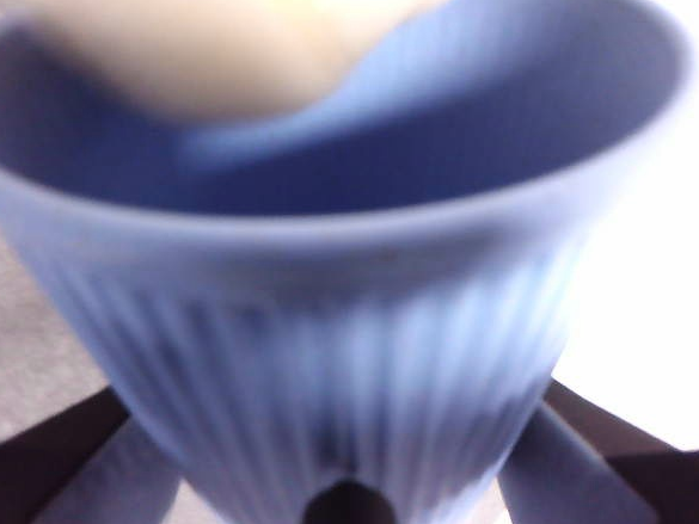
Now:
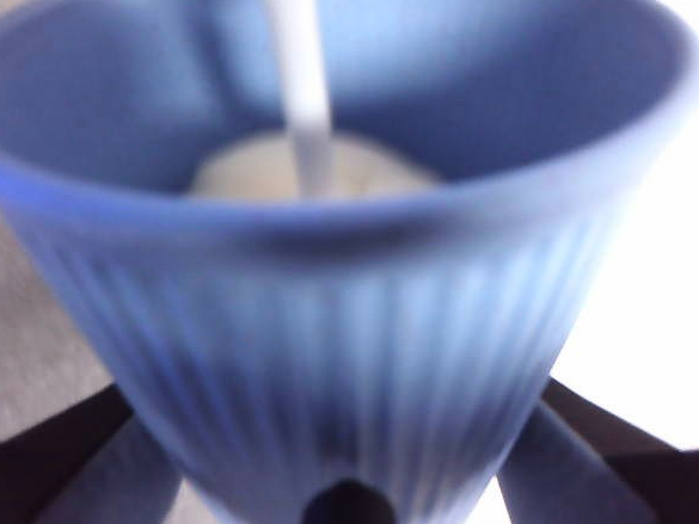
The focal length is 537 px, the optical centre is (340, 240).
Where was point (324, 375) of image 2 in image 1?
moved
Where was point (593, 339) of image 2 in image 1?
[665, 262]
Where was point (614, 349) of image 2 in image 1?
[692, 268]
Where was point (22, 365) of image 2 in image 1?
[6, 377]
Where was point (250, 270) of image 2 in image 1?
moved
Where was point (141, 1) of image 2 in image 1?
out of view
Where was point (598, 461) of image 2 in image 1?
on the gripper
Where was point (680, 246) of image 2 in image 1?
out of view
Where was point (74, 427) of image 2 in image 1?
on the gripper
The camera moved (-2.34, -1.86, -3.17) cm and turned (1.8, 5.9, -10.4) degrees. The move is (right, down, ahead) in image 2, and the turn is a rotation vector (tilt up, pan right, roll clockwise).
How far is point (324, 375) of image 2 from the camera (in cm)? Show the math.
Match in image 1: it moved, so can't triangulate
Depth ≈ 5.9 cm
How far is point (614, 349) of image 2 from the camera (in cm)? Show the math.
Match in image 1: (692, 268)
Lens distortion: small
Corrected for the turn = (692, 268) rotated by (-1.8, -5.9, 10.4) degrees = (608, 338)
Parallax in y = 338 - 349 = -11 px
Pixels from centre = 338 - 240 = 98 px
Depth = (focal length · move down - pixels from centre · move ahead) / parallax = (537 · (-1.86) - 98 · (-3.17)) / (-11) = (-998.82 - (-310.66)) / (-11) = -688.16 / (-11) = 62.6 cm
